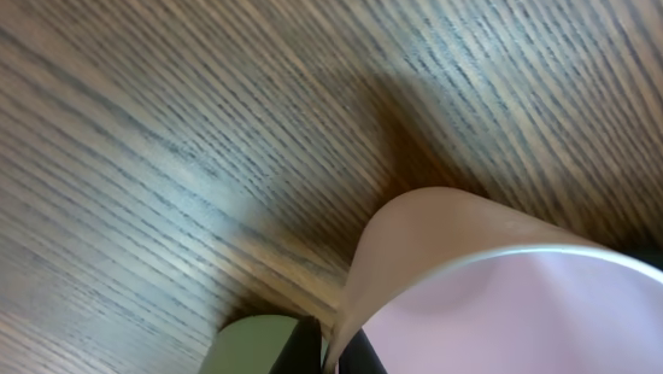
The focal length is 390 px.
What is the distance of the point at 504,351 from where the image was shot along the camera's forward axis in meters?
0.14

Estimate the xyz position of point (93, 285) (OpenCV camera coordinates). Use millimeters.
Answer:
(-102, 42, 165)

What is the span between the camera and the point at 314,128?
0.14 metres

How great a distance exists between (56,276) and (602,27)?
222 mm

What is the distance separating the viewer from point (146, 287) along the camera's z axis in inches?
6.54

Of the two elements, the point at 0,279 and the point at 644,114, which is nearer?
the point at 644,114

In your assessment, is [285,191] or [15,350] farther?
[15,350]

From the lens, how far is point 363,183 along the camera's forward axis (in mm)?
144

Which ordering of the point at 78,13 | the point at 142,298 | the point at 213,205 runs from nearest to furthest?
1. the point at 78,13
2. the point at 213,205
3. the point at 142,298

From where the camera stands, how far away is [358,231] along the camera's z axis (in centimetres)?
15.3

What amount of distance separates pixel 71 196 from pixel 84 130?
0.093 feet

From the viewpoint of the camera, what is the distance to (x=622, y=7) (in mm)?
118

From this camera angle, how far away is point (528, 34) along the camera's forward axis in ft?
0.40

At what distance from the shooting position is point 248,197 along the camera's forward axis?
0.481ft

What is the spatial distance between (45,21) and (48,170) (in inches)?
2.06

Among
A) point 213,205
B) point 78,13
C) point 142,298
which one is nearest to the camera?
point 78,13

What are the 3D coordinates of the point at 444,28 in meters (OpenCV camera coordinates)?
(0.034, -0.048, 0.120)

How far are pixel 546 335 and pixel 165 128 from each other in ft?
0.48

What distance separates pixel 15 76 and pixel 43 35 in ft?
0.06

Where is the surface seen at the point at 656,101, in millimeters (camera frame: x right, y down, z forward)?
(109, -28, 130)

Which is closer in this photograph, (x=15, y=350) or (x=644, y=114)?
(x=644, y=114)

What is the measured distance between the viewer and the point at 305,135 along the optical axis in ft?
0.45

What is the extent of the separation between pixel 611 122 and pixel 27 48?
0.19 m
